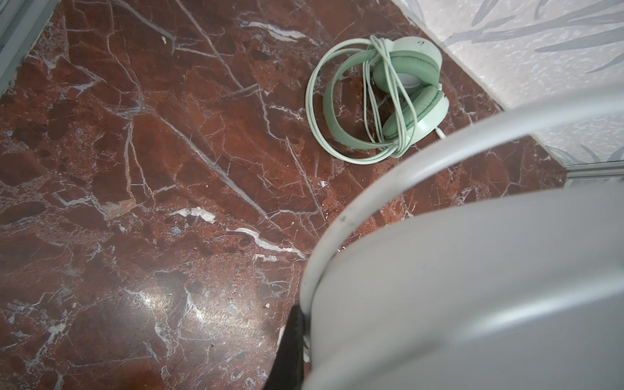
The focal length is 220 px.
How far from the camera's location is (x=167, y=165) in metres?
0.281

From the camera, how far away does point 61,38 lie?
0.803 ft

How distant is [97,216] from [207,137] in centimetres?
15.1

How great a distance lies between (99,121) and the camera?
256 millimetres

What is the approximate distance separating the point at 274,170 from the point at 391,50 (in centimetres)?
24.5

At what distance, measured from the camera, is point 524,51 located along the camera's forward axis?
1.483 ft

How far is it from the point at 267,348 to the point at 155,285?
17.8 centimetres

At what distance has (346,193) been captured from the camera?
37.9 centimetres

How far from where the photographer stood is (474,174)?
0.503 metres

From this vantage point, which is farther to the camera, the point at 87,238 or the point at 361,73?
the point at 361,73

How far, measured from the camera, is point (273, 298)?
0.331 meters

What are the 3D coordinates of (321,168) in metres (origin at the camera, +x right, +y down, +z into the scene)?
(0.018, -0.040, 0.361)

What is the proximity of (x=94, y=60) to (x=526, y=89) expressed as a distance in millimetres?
819

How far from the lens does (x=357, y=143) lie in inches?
13.04

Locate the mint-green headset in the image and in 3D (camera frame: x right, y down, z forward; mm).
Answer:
(422,111), at (162, -112, 318)

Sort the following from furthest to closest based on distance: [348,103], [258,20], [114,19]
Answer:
1. [348,103]
2. [258,20]
3. [114,19]

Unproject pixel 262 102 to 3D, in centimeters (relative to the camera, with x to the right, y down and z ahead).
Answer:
(-7.2, -12.8, 32.7)

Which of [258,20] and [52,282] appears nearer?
[52,282]
